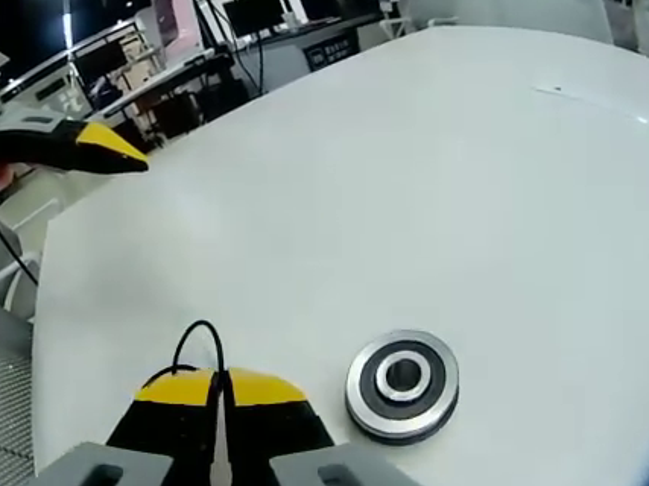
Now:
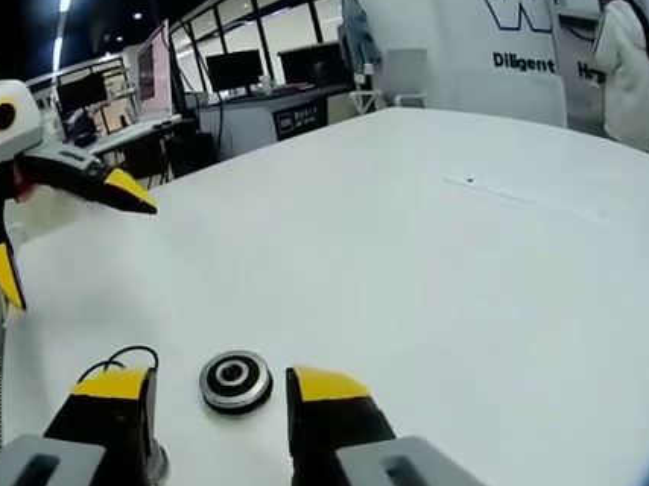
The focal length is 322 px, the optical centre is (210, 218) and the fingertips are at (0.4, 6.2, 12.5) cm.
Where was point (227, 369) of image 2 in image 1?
[394, 365]
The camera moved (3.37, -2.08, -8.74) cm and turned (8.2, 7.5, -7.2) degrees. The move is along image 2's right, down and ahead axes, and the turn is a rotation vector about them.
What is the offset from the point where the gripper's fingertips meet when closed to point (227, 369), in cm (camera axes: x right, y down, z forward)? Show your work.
Match in image 1: (394, 365)
Lens distortion: too large to triangulate
Estimated depth ≈ 17.5 cm
Right of the camera ≈ 1.0 cm
Down from the camera ≈ 8.9 cm
Offset = (right, down, depth) - fingertips = (1.0, 8.9, 17.5) - (0.4, 6.2, 12.5) = (0.6, 2.7, 5.0) cm
If I closed now, would that point be between the fingertips? no
